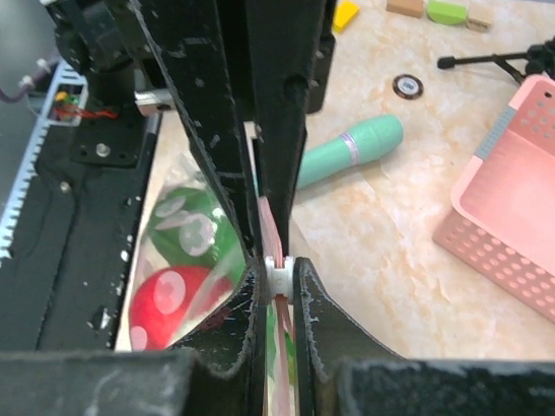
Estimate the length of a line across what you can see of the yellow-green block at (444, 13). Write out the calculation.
True size ≈ 5.6 cm
Opposite edges: (427, 9), (466, 18)
Size in the image = √((466 - 427)² + (18 - 9)²) = 40 px
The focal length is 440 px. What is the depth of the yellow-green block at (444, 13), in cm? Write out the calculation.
Distance = focal length · true size / size in the image = 440 · 5.6 / 40 = 61.6 cm
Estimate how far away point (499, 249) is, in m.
0.396
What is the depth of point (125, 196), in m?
0.455
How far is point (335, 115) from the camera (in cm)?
52.8
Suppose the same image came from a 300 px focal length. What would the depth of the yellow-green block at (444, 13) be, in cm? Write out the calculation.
Distance = focal length · true size / size in the image = 300 · 5.6 / 40 = 42.0 cm
